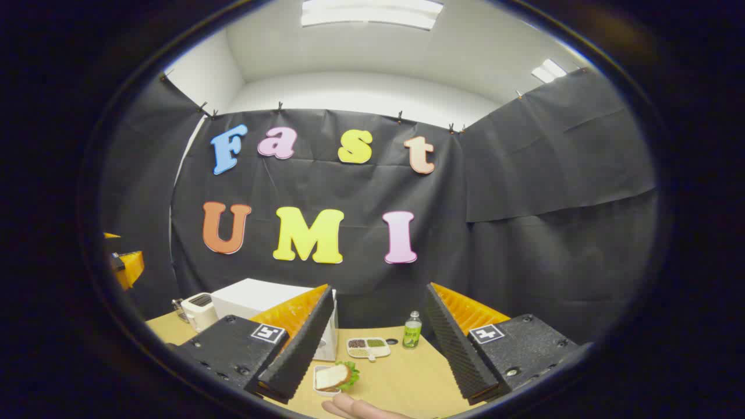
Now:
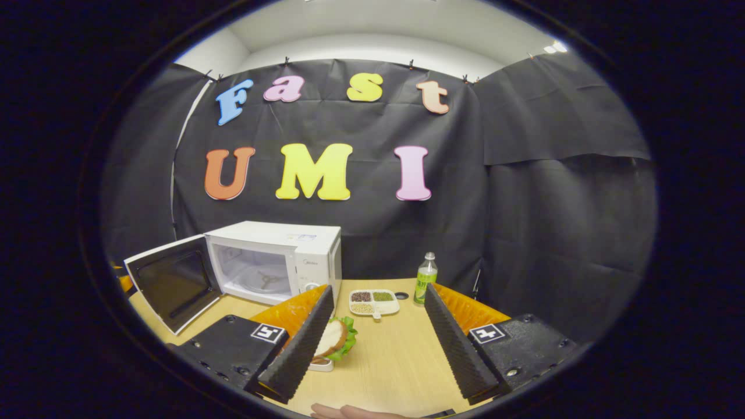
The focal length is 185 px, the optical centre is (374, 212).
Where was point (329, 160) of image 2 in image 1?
[322, 226]
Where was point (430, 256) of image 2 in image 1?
[415, 314]
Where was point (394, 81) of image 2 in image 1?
[383, 138]
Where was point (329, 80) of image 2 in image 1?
[320, 136]
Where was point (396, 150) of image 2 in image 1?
[384, 216]
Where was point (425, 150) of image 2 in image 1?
[411, 215]
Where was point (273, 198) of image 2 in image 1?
[270, 258]
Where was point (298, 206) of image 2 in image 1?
[294, 266]
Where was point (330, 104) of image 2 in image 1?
[322, 165]
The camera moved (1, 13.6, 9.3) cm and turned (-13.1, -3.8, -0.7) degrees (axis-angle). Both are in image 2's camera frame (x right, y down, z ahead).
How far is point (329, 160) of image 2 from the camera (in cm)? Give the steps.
In image 1: (322, 226)
Lens distortion: too large to triangulate
Estimated depth ≈ 80.5 cm
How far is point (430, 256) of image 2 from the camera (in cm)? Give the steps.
In image 1: (415, 314)
Lens distortion: too large to triangulate
Estimated depth ≈ 52.6 cm
